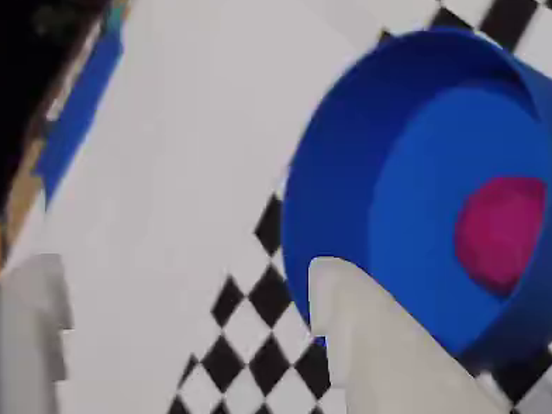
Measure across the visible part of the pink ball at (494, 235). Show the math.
True span ≈ 3.3 cm
Edge pixels: (478, 282), (516, 177)
Span in the image = √((516 - 478)² + (282 - 177)²) = 112 px
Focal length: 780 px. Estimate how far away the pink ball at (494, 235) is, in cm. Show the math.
Distance from the camera = focal length · true span / span in the image = 780 · 3.3 / 112 = 23.0 cm
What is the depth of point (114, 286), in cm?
40.1
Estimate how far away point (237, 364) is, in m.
0.31
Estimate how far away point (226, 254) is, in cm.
33.2
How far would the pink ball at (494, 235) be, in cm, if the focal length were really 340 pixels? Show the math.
Distance from the camera = focal length · true span / span in the image = 340 · 3.3 / 112 = 10.0 cm
